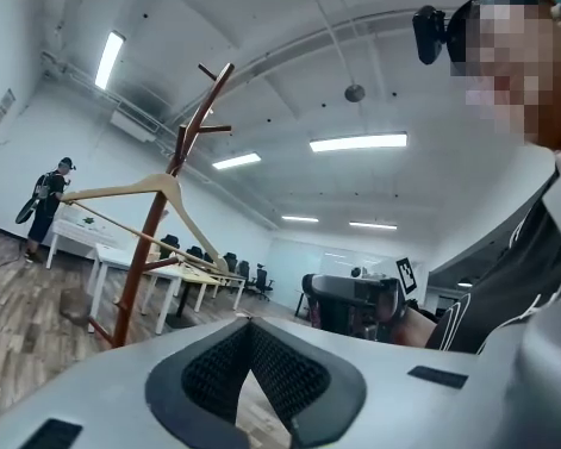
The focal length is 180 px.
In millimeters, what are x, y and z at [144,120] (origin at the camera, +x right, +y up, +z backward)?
(-2503, 2058, -2562)

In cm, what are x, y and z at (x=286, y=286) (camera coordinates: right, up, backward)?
(24.4, -212.8, -605.0)

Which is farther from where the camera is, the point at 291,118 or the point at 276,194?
the point at 276,194

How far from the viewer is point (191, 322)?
2094mm

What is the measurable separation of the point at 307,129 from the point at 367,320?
343.0 centimetres

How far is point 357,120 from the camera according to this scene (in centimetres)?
266.3

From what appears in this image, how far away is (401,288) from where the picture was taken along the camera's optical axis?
22.7cm

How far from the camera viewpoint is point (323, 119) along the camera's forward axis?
9.224 feet

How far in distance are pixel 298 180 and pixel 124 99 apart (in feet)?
14.315

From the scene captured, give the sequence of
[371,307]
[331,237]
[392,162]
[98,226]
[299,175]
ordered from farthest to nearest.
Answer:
[331,237] → [299,175] → [392,162] → [98,226] → [371,307]

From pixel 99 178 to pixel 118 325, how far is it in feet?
12.989

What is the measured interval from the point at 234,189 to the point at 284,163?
178.4 centimetres

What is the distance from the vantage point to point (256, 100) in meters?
2.622

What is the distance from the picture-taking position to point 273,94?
2.475 metres

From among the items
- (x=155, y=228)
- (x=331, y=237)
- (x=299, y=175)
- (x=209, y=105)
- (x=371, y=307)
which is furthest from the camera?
(x=331, y=237)

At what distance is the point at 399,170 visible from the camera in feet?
11.576

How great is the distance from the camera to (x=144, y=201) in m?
3.254

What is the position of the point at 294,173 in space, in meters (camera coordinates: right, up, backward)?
(0.392, 1.334, -4.670)

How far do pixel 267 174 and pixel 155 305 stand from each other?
4.187 meters

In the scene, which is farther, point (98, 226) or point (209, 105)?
point (98, 226)

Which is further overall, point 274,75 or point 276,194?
point 276,194

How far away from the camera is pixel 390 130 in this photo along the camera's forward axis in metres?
2.637

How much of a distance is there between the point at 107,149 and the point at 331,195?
19.232 ft
